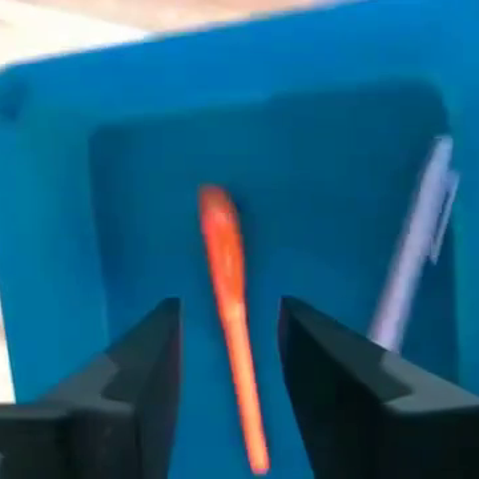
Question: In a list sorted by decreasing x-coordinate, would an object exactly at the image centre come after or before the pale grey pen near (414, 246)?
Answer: after

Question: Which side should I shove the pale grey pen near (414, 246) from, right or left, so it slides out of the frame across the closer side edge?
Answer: left

